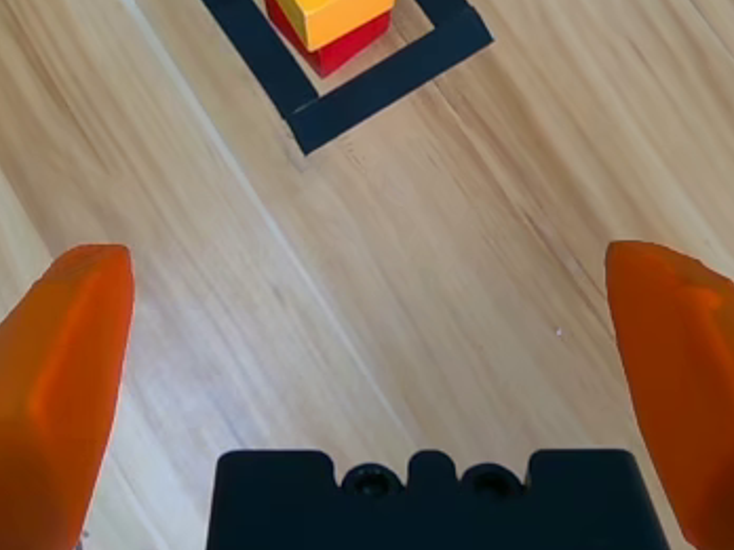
[request] Tell me the distance between the point at 140,211 and the point at 233,9.
1. 44 millimetres
2. 29 millimetres
3. 68 millimetres
4. 104 millimetres
[reply] 4.
[request] how far the point at 680,190 from the point at 68,9
1. 544 millimetres
2. 292 millimetres
3. 157 millimetres
4. 1011 millimetres
[reply] 2.
[request] please estimate depth for the point at 140,211
1. 221 millimetres
2. 364 millimetres
[reply] 2.
[request] Can you tell how far the point at 197,367 is from the camera?
1. 1250 millimetres
2. 357 millimetres
3. 542 millimetres
4. 823 millimetres
[reply] 2.
[request] Distance of the point at 680,190 from the lens?
1. 201 millimetres
2. 682 millimetres
3. 371 millimetres
[reply] 3.
[request] depth from camera for the point at 233,9
1. 725 millimetres
2. 377 millimetres
[reply] 2.
[request] How far back from the lens is the point at 334,245?
1. 778 millimetres
2. 1660 millimetres
3. 365 millimetres
4. 3542 millimetres
[reply] 3.
[request] need distance the point at 230,380 to the point at 334,245
1. 73 millimetres
2. 227 millimetres
3. 129 millimetres
[reply] 1.
